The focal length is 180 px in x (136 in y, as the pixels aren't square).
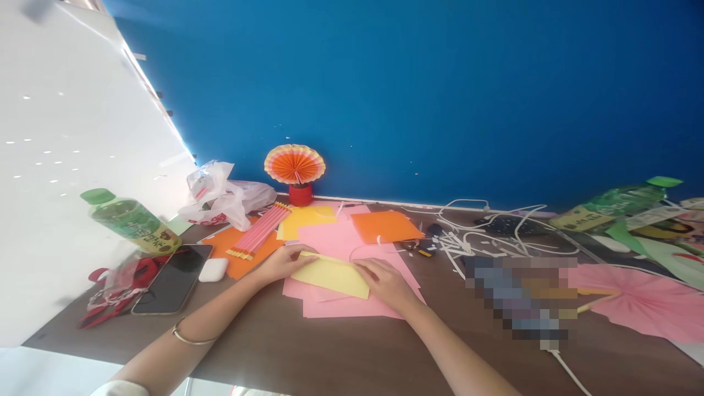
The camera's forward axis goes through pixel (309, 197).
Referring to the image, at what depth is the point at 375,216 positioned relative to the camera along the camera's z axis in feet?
1.633

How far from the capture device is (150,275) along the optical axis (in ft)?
1.108

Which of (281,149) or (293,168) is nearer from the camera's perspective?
(281,149)

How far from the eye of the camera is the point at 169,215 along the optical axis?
1.529 feet

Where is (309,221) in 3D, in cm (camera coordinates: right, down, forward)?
(-0.1, 8.7, 47.8)

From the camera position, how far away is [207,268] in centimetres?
34.6

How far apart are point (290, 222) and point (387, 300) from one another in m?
0.292

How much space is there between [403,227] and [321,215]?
22.0cm

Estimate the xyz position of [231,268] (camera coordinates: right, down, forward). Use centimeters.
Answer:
(-16.0, 19.2, 36.0)

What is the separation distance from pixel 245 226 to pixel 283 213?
4.39 inches

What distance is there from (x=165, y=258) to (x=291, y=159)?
395mm

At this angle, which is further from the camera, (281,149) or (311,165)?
(311,165)

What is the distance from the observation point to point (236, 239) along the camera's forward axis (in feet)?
1.371

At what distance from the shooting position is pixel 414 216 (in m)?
0.515

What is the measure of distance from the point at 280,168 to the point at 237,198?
0.448 feet

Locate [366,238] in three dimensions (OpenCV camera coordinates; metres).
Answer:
(0.138, 0.133, 0.425)

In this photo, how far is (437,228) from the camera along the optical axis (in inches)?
18.65

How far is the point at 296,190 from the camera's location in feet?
1.646

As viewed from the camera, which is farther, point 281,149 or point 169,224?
point 169,224

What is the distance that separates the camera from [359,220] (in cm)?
48.4

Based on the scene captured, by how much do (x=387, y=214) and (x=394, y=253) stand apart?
0.522ft
